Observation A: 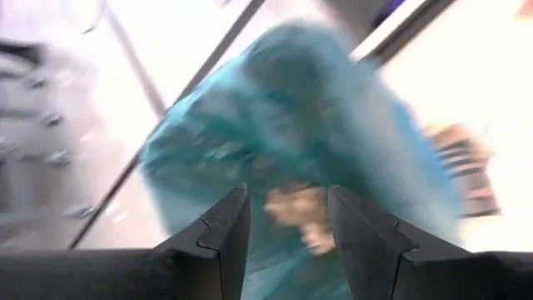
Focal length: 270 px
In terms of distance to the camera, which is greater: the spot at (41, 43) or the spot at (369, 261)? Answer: The more distant is the spot at (41, 43).
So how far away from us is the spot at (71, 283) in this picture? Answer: The camera is 0.035 meters from the spot at (71, 283).
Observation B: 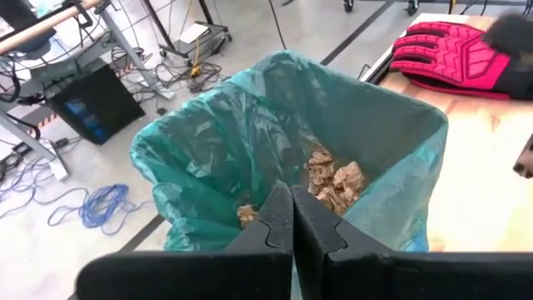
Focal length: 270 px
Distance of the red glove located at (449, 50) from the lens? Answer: Its depth is about 0.502 meters.
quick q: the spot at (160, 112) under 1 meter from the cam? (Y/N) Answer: N
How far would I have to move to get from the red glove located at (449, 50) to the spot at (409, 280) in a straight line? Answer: My estimate is 0.605 meters.
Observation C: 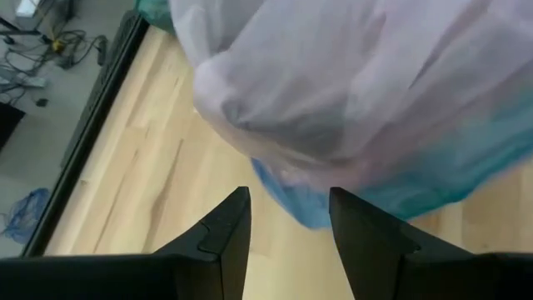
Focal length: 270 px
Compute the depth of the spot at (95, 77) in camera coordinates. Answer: 1.940 meters or so.
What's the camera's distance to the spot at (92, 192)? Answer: That's 0.425 meters.
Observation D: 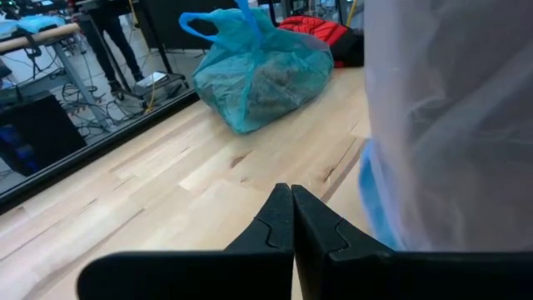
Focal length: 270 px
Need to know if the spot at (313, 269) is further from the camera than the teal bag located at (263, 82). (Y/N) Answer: N
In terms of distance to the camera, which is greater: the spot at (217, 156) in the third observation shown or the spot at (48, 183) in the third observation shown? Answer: It's the spot at (48, 183) in the third observation shown.
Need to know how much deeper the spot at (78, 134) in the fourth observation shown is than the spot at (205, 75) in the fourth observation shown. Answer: Something like 1.729 meters.
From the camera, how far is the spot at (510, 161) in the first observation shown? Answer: About 0.283 meters from the camera.
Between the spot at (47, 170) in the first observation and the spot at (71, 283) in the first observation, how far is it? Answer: Around 3.373 meters, point to point.
